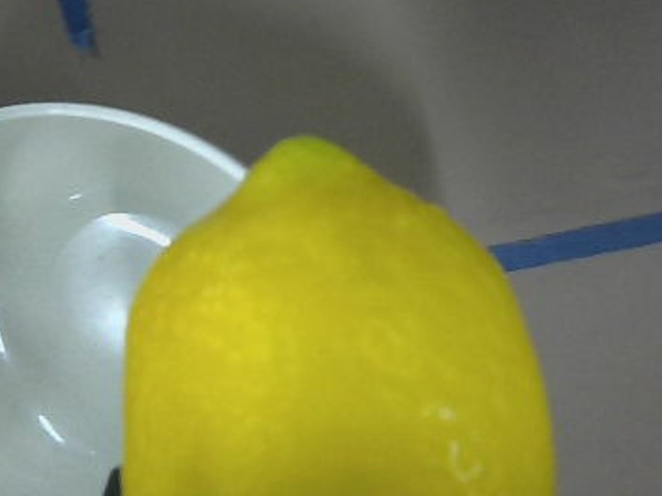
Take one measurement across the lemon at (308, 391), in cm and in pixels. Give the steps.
True size ~ 6.3 cm
Opposite edges: (126, 391), (545, 391)
Apparent size = 545 - 126 = 419 px
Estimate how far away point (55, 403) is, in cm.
29.8
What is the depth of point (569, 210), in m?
0.276
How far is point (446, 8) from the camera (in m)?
0.267
